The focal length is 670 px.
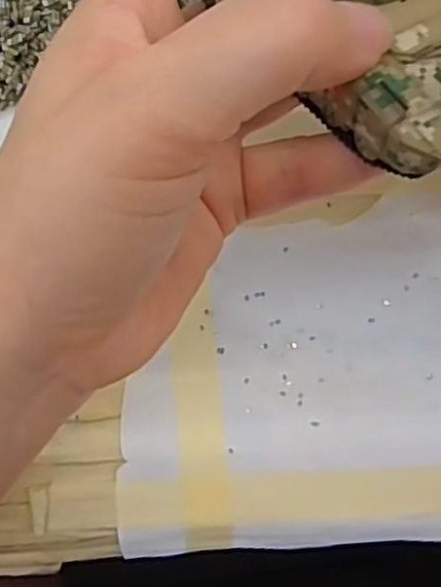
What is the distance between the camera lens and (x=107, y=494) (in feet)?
0.725

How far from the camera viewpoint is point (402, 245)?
0.759 ft

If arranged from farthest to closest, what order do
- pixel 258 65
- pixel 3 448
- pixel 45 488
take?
pixel 45 488
pixel 3 448
pixel 258 65

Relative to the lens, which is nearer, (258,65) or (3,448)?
(258,65)

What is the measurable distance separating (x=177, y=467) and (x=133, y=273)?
0.369 feet

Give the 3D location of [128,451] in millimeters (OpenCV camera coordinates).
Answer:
(-31, 51, 221)

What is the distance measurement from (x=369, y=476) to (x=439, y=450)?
0.076 ft

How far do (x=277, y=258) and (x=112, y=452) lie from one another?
84 mm

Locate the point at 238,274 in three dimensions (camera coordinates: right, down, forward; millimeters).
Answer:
(5, -7, 229)

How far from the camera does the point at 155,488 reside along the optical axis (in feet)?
0.727

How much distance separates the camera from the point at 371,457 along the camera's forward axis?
22.8 cm

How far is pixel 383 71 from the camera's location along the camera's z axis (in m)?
0.137

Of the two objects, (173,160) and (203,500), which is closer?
(173,160)

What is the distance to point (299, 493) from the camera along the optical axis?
0.745 ft

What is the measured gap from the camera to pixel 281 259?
230 millimetres

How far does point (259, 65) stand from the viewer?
11.3 cm

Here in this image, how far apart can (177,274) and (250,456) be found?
0.086m

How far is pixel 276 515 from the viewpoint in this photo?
226 millimetres

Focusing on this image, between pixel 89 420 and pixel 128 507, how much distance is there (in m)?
0.030

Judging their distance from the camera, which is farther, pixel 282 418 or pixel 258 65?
pixel 282 418

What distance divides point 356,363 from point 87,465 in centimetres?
9.3

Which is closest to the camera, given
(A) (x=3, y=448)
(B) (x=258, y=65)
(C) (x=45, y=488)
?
(B) (x=258, y=65)

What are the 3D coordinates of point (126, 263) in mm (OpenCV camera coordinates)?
(-18, -6, 124)
